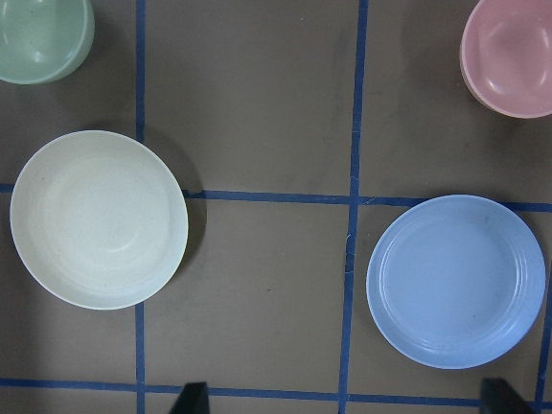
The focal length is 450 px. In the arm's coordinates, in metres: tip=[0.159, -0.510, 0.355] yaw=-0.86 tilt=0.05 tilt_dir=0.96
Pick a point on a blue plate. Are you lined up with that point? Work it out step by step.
Blue plate: at (456, 275)
Where the gripper would land: (324, 259)
Offset right in the picture ~ 0.154 m
Offset up in the picture ~ -0.022 m
Picture right, in the arm's axes = (cos(yaw), sin(yaw)) = (cos(-0.86), sin(-0.86)) = (0.652, -0.758)
Picture up, in the arm's axes = (-sin(yaw), cos(yaw)) = (0.758, 0.652)
Move = offset right * picture right + offset up * picture up = 0.154 * (0.652, -0.758) + (-0.022) * (0.758, 0.652) = (0.084, -0.131) m
New position = tip + move = (0.159, -0.510) + (0.084, -0.131) = (0.243, -0.641) m
Length of the move = sqrt(0.084**2 + (-0.131)**2) = 0.156 m
Lined up (within 0.02 m)? 0.156 >= 0.02, so no
